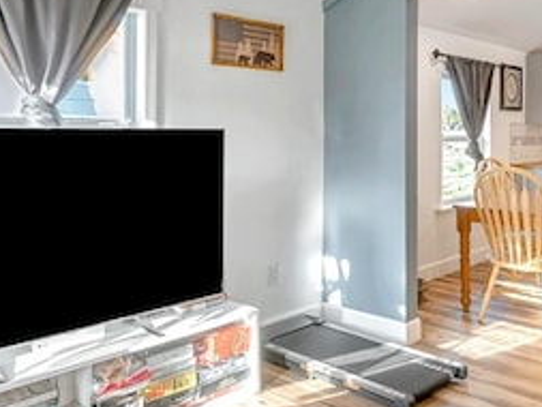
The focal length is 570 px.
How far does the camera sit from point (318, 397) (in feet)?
8.99

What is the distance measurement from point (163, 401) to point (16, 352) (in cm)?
62

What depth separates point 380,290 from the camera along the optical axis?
3418 millimetres

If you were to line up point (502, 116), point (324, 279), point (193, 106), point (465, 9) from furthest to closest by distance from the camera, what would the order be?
1. point (502, 116)
2. point (465, 9)
3. point (324, 279)
4. point (193, 106)

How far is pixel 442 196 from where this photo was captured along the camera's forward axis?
492cm

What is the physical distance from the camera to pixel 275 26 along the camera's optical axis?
3.32 m

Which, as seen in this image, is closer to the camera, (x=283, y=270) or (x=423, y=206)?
(x=283, y=270)

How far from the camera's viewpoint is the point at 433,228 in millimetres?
4822

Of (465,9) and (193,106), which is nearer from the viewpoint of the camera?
(193,106)

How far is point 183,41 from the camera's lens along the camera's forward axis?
2994 mm

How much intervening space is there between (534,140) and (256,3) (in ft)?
13.6

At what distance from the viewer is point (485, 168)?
3587 mm

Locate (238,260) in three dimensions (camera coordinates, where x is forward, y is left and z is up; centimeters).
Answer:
(331, 15, -31)

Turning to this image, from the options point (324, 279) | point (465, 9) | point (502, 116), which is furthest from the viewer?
point (502, 116)

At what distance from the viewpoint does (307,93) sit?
3.54 metres

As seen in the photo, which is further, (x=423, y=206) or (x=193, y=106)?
(x=423, y=206)

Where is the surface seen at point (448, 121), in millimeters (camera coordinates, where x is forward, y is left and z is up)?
(4996, -1650, 763)

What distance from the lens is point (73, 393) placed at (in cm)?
242

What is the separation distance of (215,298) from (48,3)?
4.79ft

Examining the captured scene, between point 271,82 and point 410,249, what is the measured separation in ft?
4.20

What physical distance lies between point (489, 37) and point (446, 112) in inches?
35.6

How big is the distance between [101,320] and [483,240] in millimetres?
3952

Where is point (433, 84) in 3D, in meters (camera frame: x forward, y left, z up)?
(4.72, -1.43, 1.04)
